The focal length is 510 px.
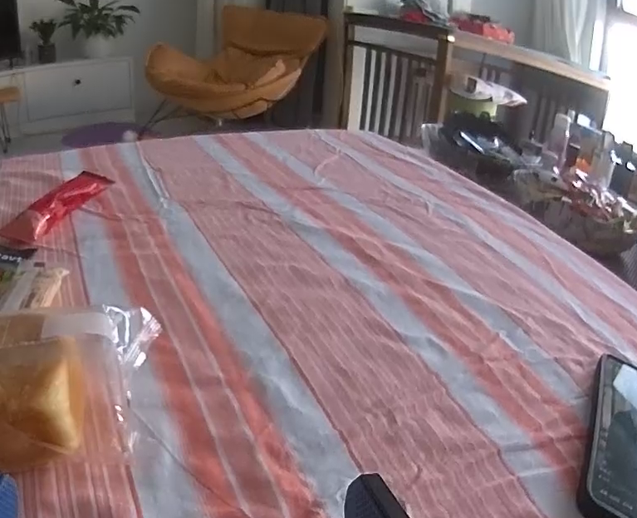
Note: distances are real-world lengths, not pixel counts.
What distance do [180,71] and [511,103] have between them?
140.6cm

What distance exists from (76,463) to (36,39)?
2.907 meters

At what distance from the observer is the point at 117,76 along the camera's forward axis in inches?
101.78

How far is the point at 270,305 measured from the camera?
35.2 centimetres

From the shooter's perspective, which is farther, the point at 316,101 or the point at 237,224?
the point at 316,101

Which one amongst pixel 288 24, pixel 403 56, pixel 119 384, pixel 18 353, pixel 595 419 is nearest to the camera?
pixel 18 353

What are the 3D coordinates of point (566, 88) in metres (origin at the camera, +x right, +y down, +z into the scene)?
(1.584, -1.069, 2.790)

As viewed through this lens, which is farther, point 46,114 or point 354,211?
point 46,114

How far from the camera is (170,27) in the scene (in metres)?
2.722

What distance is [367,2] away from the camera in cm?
240.6

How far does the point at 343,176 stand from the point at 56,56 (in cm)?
256.2

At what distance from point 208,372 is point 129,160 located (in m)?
0.410

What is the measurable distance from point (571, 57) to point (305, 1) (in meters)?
1.615

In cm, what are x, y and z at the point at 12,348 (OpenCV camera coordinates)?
(-14.0, 3.9, 20.4)

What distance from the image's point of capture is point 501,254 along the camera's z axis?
0.493 m

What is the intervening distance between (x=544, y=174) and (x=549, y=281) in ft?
1.534

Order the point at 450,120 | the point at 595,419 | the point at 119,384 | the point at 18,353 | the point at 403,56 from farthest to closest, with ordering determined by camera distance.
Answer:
1. the point at 403,56
2. the point at 450,120
3. the point at 595,419
4. the point at 119,384
5. the point at 18,353

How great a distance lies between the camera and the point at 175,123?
2.390m

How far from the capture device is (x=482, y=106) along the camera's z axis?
1934 millimetres

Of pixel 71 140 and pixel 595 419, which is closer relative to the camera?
pixel 595 419

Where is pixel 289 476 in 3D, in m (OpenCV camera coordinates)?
(-0.011, 0.101, 0.226)

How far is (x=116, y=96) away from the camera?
2616mm

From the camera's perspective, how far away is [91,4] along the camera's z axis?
242.5cm
